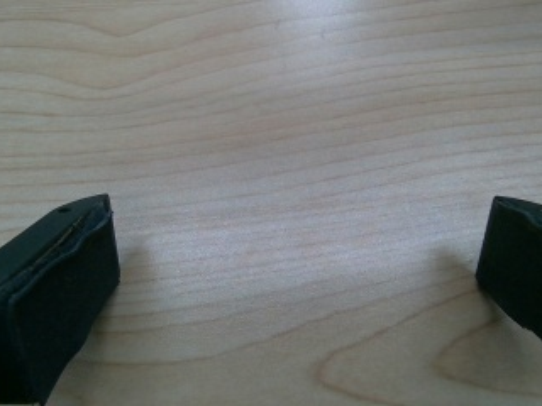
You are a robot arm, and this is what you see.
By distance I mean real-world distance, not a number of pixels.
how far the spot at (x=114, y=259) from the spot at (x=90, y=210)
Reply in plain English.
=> About 0.013 metres, straight-line.
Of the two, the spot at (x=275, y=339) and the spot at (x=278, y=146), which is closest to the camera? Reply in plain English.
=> The spot at (x=275, y=339) is closer.
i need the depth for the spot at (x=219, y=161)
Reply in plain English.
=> I'd say 0.113 metres.
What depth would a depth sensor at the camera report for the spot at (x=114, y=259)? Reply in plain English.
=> Looks like 0.082 metres.
